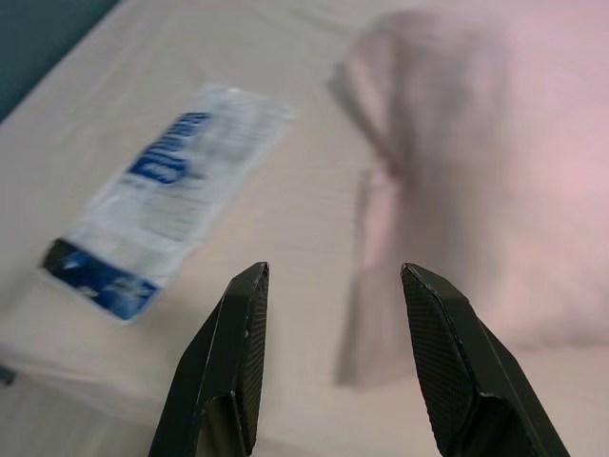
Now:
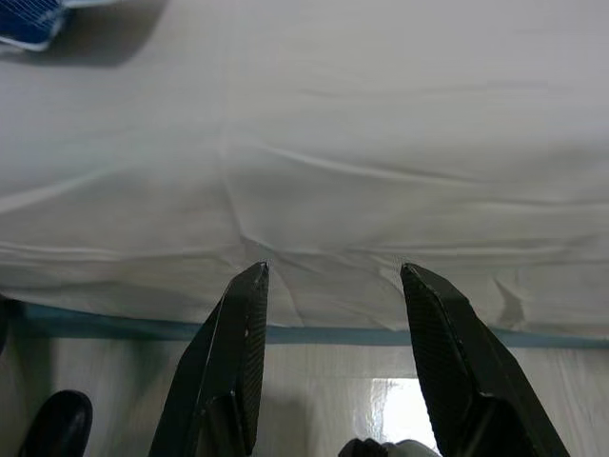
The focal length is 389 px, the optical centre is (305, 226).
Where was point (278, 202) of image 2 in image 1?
hidden
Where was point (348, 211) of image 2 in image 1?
hidden
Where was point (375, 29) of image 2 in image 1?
hidden
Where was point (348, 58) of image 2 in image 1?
hidden
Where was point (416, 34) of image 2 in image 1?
hidden
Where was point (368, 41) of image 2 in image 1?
hidden
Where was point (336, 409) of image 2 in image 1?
out of view
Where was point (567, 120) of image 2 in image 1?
[298, 421]
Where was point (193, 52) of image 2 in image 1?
[159, 328]
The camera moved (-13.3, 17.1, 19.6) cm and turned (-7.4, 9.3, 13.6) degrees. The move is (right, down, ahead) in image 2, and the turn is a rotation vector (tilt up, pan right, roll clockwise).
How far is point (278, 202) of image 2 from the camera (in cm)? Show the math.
Match in image 1: hidden, so can't triangulate
Depth by eye: about 17.0 cm
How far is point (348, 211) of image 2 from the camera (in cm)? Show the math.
Match in image 1: hidden, so can't triangulate
Depth by eye: about 17.2 cm
